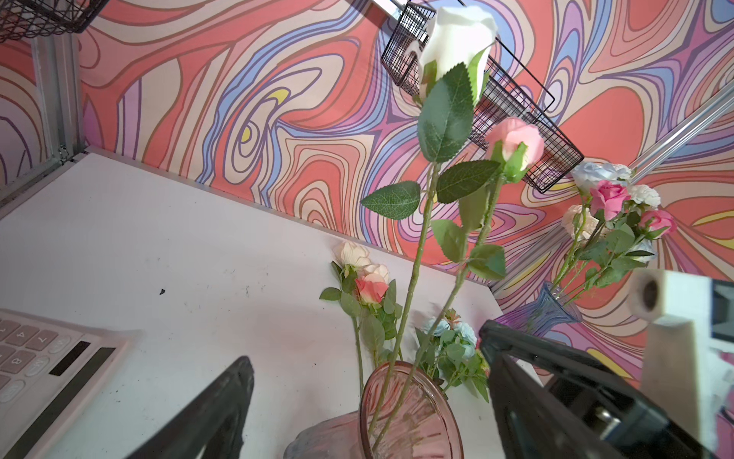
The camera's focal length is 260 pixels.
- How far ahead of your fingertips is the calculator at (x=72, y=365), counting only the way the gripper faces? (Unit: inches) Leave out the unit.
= 4.6
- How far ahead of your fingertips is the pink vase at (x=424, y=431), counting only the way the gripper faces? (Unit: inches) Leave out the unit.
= 2.6
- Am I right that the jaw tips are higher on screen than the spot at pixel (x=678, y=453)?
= yes
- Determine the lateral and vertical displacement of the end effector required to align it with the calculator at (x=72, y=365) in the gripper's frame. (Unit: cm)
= left: 30.1, down: 14.9
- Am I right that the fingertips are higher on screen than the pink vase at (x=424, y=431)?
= yes
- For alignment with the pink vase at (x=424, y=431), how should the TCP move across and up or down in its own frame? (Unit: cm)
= right: 5.1, down: 17.1
